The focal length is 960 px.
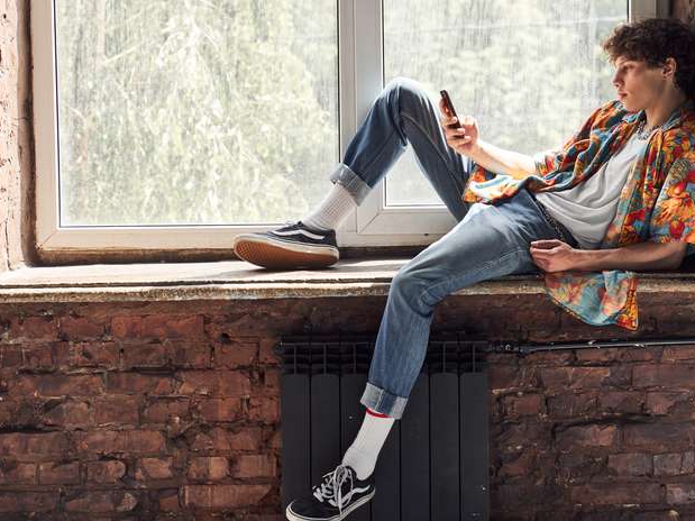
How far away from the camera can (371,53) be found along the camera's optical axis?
280 cm

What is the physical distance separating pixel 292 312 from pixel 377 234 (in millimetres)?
420

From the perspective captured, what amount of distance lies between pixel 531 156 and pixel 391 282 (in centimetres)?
60

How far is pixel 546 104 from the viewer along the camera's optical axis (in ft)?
9.21

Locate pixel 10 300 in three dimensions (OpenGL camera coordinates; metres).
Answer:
(-0.87, -0.10, -2.56)

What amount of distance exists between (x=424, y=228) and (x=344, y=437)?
2.27 ft

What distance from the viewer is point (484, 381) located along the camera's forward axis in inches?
98.7

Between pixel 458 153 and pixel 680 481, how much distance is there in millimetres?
1077

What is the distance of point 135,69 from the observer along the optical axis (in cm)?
284

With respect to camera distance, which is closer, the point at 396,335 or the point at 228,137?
the point at 396,335

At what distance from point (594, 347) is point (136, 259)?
1350mm

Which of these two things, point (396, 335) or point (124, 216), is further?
point (124, 216)

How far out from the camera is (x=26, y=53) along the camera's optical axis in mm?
2838

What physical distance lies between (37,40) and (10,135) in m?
0.30

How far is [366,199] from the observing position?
286 centimetres

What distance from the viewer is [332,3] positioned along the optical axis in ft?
9.23

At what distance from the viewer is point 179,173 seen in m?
2.87

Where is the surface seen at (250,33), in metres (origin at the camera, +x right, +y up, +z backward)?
(-0.28, 0.66, -2.82)

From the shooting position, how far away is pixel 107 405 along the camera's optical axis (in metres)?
2.64

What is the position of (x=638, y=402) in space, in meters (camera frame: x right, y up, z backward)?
(0.78, -0.38, -2.57)
